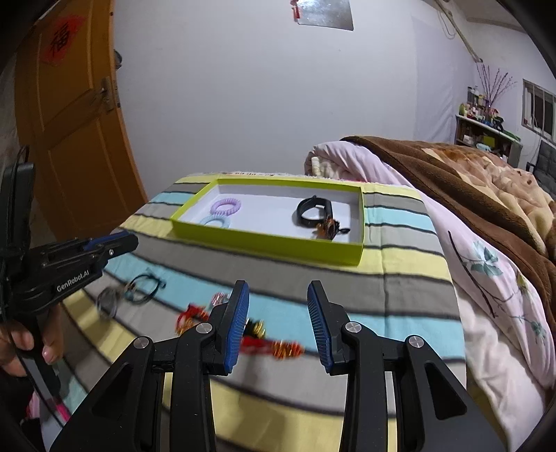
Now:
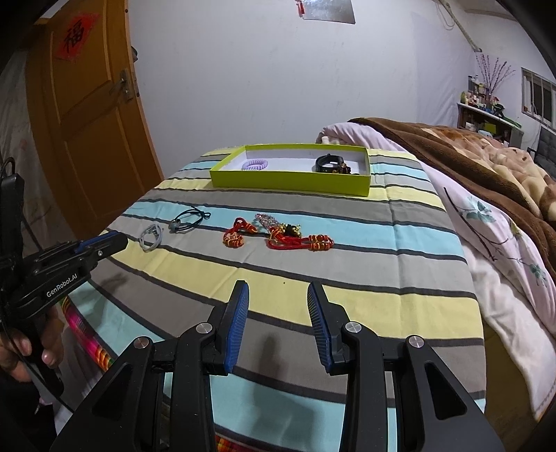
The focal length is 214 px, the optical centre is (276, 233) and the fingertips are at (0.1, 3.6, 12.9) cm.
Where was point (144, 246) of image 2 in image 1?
[101, 312]
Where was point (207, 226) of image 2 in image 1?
[161, 301]
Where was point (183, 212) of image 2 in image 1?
[139, 275]
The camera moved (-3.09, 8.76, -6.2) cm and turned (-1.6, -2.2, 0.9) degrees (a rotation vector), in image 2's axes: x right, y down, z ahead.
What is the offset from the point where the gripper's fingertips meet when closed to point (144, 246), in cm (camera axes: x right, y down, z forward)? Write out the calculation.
Match in image 1: (101, 312)
Lens distortion: too large to triangulate
Depth ≈ 27.3 cm
Right of the camera ≈ -19.6 cm
Down from the camera ≈ 1.9 cm
Offset = (right, down, depth) - fingertips = (-19.6, 1.9, 27.3) - (0.1, 3.6, 12.9) = (-19.7, -1.7, 14.4) cm
If I closed now, would that point be between the fingertips? no
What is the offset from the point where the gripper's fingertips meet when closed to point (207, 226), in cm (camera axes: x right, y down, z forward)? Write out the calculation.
Match in image 1: (161, 301)
Lens distortion: too large to triangulate
Depth ≈ 29.2 cm
Right of the camera ≈ -9.8 cm
Down from the camera ≈ -0.9 cm
Offset = (right, down, depth) - fingertips = (-9.8, -0.9, 29.2) - (0.1, 3.6, 12.9) = (-9.9, -4.5, 16.3) cm
If I closed now, would that point be between the fingertips? no
